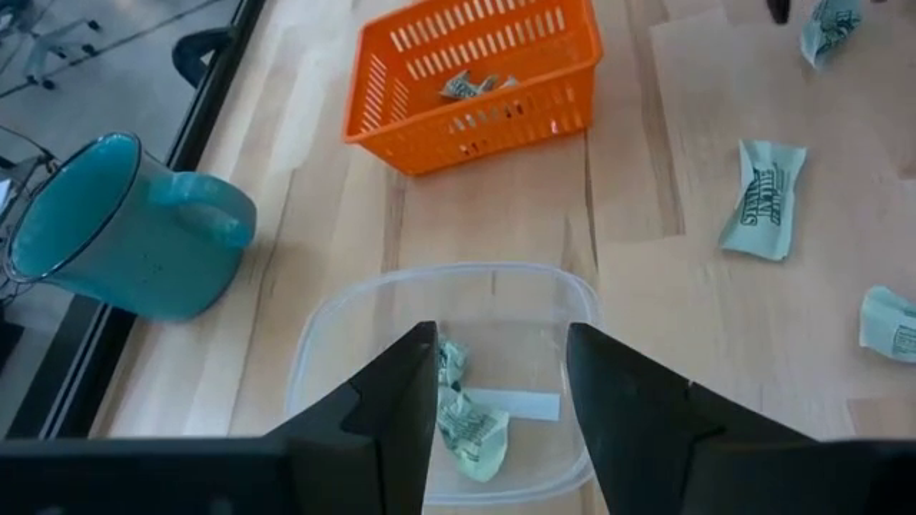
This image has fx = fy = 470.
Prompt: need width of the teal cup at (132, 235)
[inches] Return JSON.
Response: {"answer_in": 3.7}

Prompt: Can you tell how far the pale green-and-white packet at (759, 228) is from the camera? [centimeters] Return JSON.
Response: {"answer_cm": 20.9}

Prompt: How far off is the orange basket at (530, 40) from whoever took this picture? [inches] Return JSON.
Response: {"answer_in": 12.8}

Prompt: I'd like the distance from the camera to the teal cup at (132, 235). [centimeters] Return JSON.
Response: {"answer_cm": 27.7}

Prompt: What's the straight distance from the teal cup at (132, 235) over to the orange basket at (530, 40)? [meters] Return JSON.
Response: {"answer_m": 0.288}

